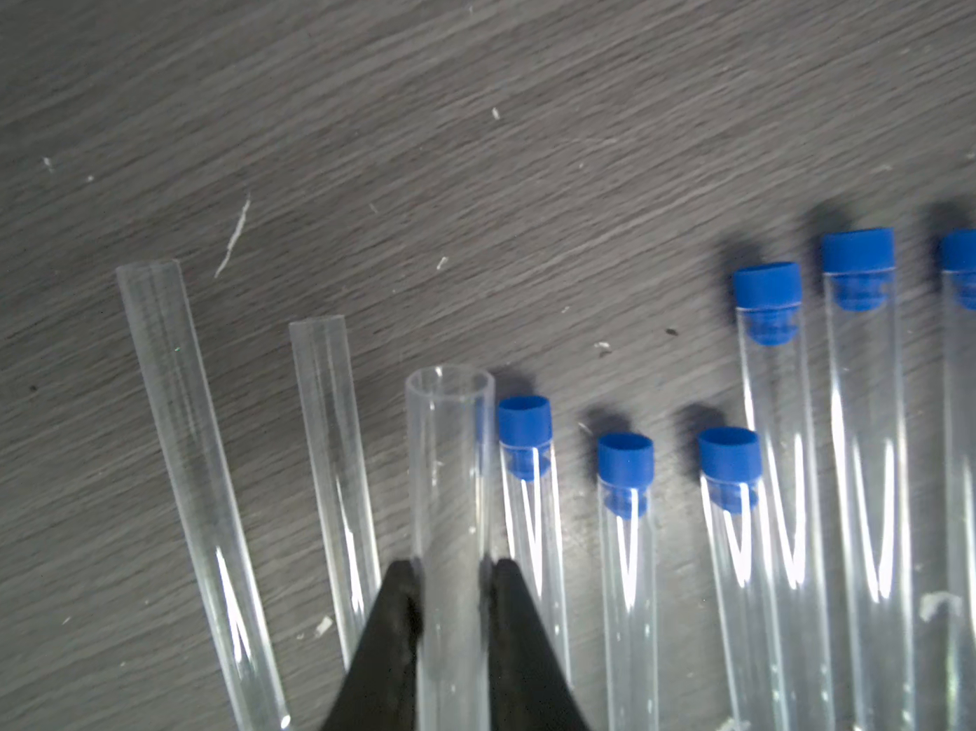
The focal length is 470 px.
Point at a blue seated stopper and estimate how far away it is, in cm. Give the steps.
Location: (857, 253)
Endpoints: (856, 230), (863, 311)
Size in the image = √((863 - 856)² + (311 - 230)²) = 81 px
Real size ≈ 2.1 cm
Depth = focal length · real size / size in the image = 470 · 2.1 / 81 = 12.2 cm
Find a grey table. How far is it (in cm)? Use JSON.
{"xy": [415, 100], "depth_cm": 13.5}
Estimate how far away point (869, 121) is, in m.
0.135
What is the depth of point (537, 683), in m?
0.063
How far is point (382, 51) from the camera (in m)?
0.134
